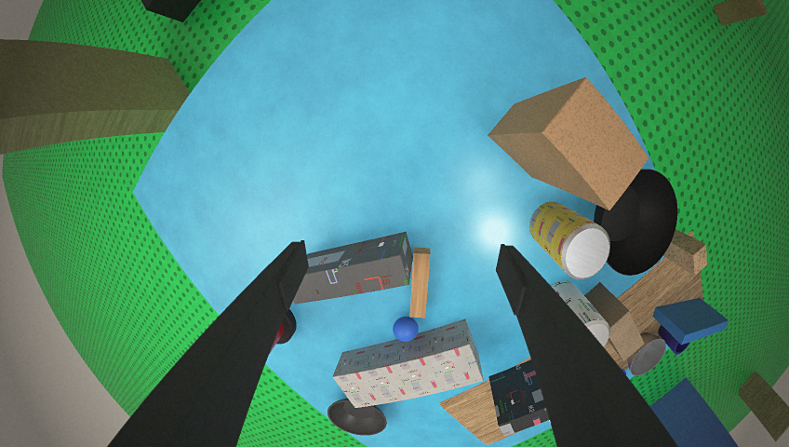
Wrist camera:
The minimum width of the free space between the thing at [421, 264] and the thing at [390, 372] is 0.038 m.
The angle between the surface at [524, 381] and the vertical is 0 degrees.
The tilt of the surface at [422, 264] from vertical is 90 degrees.
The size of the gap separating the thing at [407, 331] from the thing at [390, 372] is 0.007 m.
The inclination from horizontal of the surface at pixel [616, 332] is 0 degrees.
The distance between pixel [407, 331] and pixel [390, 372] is 0.070 m.
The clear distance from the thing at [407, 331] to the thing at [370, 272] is 0.089 m.
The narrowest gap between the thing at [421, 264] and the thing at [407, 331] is 0.006 m.
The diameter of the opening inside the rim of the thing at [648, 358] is 0.091 m.
